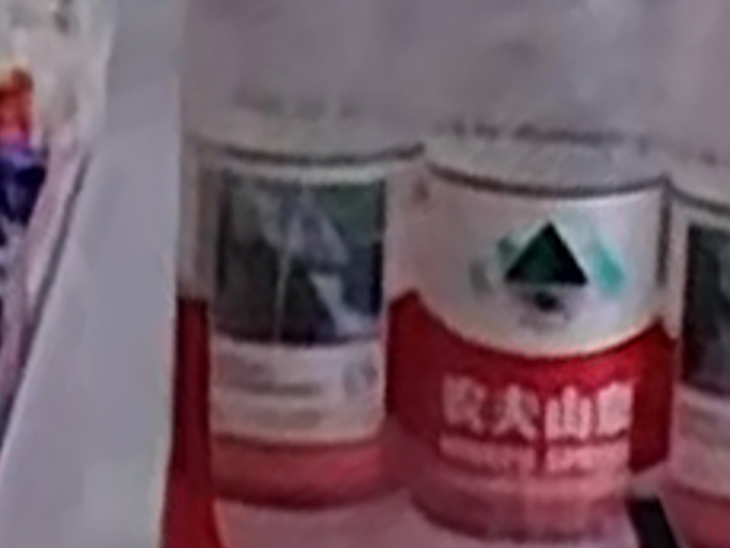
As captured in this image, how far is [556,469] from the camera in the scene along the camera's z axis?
60.7 cm

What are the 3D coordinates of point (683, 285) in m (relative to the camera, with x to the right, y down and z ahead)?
(0.077, 0.003, 0.609)

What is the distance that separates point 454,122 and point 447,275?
3.6cm

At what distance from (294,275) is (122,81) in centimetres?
145.2

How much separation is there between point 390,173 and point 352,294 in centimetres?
3.0

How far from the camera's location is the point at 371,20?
61.7 centimetres

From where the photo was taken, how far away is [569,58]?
0.600 metres

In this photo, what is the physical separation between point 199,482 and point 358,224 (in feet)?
0.263

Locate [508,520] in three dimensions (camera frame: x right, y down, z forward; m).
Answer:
(0.034, 0.059, 0.608)

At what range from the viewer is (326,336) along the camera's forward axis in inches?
23.86

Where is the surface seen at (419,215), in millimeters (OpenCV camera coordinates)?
(13, -14, 603)

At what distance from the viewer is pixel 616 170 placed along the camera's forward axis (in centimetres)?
62.0

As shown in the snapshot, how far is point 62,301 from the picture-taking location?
5.868ft

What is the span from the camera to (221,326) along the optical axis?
600mm

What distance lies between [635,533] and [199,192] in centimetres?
13.2

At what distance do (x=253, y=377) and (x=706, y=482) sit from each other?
0.363ft

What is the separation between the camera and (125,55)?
2.105 metres

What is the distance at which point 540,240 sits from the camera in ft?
1.921
